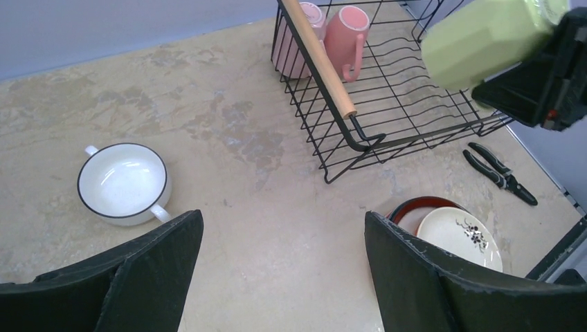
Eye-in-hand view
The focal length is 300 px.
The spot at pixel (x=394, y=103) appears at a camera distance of 621 mm.
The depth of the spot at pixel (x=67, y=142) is 445 mm.
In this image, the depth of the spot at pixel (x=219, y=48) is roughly 583 mm.
